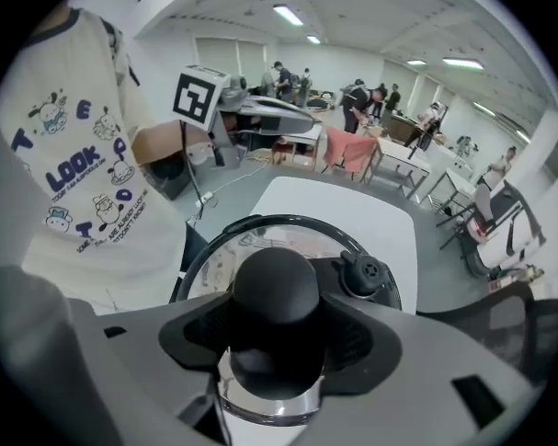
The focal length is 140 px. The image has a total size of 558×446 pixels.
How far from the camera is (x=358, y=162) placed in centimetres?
188.8

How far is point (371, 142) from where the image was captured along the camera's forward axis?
1.484 m

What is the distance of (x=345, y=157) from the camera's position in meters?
1.853

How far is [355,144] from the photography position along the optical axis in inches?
61.36

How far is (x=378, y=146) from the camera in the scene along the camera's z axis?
155.6 cm

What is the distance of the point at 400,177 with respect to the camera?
5.495ft

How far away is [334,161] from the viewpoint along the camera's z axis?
2.032 metres

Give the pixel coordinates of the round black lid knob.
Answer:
(277,286)

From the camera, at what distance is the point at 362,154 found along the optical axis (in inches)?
67.11
